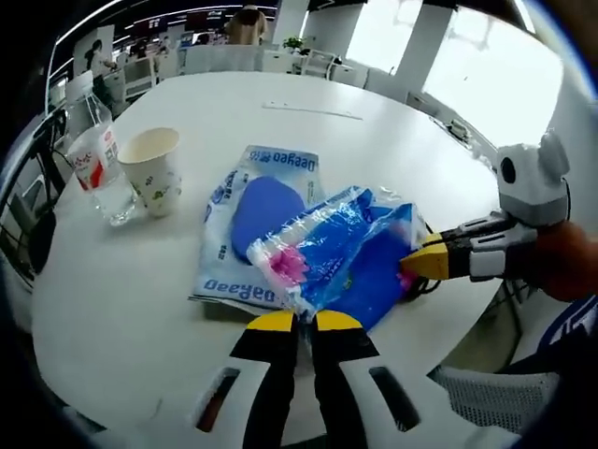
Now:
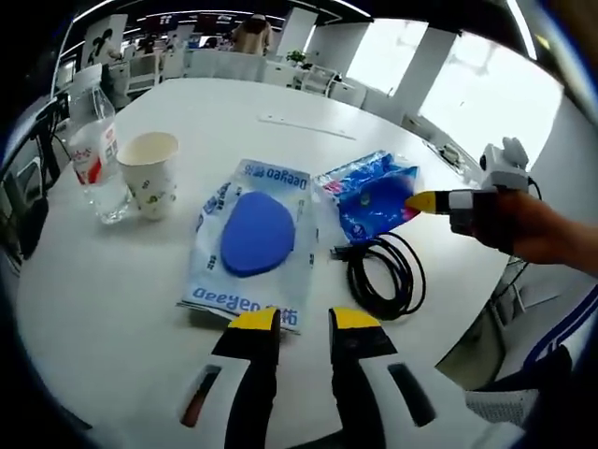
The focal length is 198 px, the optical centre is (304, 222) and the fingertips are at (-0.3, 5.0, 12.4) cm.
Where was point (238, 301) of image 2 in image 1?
[251, 290]
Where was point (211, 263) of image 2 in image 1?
[222, 253]
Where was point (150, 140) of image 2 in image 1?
[151, 136]
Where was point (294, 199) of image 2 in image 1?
[303, 181]
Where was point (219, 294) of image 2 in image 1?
[231, 284]
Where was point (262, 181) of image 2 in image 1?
[268, 166]
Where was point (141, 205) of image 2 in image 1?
[147, 202]
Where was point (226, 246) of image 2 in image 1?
[236, 234]
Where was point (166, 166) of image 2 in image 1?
[169, 160]
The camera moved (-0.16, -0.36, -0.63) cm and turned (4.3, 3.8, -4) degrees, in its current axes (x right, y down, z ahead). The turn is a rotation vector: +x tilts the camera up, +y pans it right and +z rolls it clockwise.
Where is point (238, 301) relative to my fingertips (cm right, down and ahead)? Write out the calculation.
Match in image 1: (251, 290)
Lens distortion: small
With the camera's turn undone = (251, 290) rotated by (-4.3, -3.8, 4) degrees = (229, 304)
Parallax in x = 229 - 238 = -9 px, too small to triangulate
Estimated depth ≈ 14.2 cm
Right of the camera ≈ -5.2 cm
Down from the camera ≈ 6.2 cm
Offset = (right, down, depth) - fingertips = (-5.2, 6.2, 14.2) - (-0.3, 5.0, 12.4) = (-4.9, 1.2, 1.8) cm
Between the fingers? no
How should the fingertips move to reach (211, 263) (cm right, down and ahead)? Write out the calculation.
Match in image 1: (222, 253)
Lens distortion: small
With the camera's turn undone = (222, 253) rotated by (-4.3, -3.8, 4) degrees = (202, 263)
Parallax in x = 202 - 211 = -9 px, too small to triangulate
Estimated depth ≈ 16.6 cm
Right of the camera ≈ -8.6 cm
Down from the camera ≈ 3.7 cm
Offset = (right, down, depth) - fingertips = (-8.6, 3.7, 16.6) - (-0.3, 5.0, 12.4) = (-8.3, -1.3, 4.2) cm
Between the fingers? no
